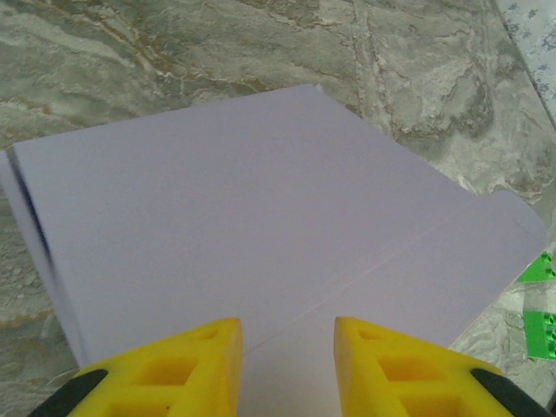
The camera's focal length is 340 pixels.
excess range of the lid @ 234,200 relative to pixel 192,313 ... 3.8 cm
